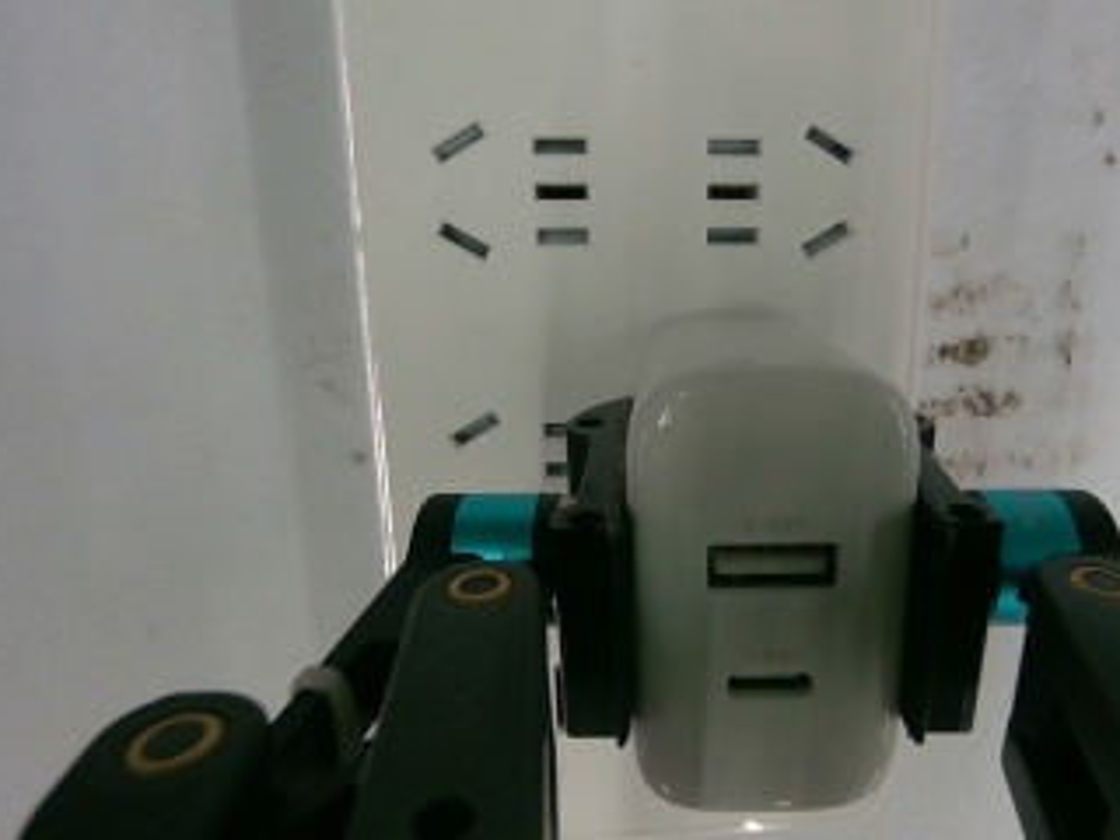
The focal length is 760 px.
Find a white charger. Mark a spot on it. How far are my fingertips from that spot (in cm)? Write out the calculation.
Where the fingertips would meet: pixel (724, 463), depth ≈ 11.2 cm
White charger: pixel (771, 428), depth ≈ 7.7 cm
Ahead = object depth - fingertip depth = 7.7 - 11.2 = -3.5 cm
Right of the fingertips ≈ 0.2 cm
Down from the fingertips ≈ -0.6 cm
Straight-line distance = sqrt(ahead^2 + right^2 + down^2) = sqrt((-3.5)^2 + 0.2^2 + (-0.6)^2) = 3.6 cm
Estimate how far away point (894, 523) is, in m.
0.079
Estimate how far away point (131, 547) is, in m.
0.146
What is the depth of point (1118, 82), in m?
0.141
